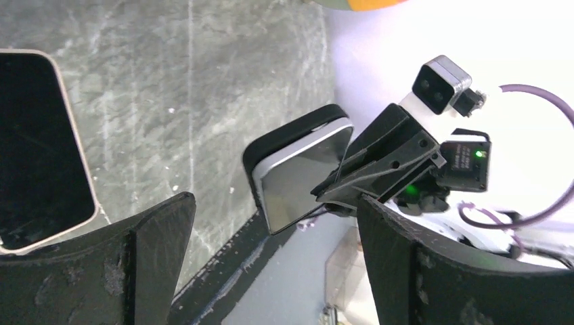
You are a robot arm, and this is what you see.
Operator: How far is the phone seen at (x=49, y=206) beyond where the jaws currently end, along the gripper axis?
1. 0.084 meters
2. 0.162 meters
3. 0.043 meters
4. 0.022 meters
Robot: 3
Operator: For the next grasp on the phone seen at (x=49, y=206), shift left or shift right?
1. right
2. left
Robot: 2
